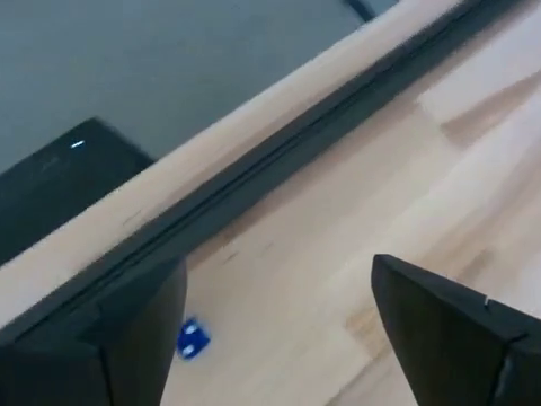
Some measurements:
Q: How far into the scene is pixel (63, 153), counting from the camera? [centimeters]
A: Looks like 48.2 cm.
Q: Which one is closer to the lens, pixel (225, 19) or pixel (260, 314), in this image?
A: Pixel (260, 314) is nearer the lens.
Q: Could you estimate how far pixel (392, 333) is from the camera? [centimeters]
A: It's 9.7 cm away.
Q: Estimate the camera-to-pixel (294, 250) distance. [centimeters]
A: I'd say 17.8 cm.
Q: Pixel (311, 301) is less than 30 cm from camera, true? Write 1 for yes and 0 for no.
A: 1
